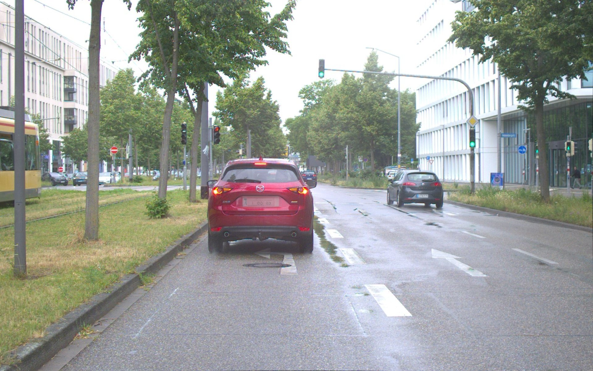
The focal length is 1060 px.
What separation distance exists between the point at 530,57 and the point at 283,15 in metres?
8.73

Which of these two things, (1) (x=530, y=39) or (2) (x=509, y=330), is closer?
(2) (x=509, y=330)

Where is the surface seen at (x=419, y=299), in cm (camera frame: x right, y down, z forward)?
(144, 134, 1214)

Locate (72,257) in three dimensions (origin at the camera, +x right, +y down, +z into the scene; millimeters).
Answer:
(-3183, 1085, 15193)

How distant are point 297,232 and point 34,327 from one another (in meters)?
9.04

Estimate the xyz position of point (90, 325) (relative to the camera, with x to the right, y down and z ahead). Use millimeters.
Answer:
(-1838, 1281, 9536)

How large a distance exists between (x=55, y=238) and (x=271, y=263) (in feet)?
18.2

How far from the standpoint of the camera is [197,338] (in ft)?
30.8

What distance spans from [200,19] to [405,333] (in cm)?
1764

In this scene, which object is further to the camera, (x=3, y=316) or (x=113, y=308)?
(x=113, y=308)

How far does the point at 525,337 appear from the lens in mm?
9538

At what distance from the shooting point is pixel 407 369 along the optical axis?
798 cm

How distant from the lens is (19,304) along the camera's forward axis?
32.6 ft

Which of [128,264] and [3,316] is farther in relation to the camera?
[128,264]

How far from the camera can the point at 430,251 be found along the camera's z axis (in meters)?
19.1

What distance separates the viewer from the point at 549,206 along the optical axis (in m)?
35.2

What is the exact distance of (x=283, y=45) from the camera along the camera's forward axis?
3715 cm

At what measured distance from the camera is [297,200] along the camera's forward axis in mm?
17438

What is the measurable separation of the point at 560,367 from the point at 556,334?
1566mm

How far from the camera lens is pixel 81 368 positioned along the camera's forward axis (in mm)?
7936

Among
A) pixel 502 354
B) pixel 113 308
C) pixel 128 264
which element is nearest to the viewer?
pixel 502 354

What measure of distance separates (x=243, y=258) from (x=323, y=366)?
31.0 ft

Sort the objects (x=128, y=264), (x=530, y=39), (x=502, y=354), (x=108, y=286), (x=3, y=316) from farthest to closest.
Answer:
(x=530, y=39) → (x=128, y=264) → (x=108, y=286) → (x=3, y=316) → (x=502, y=354)
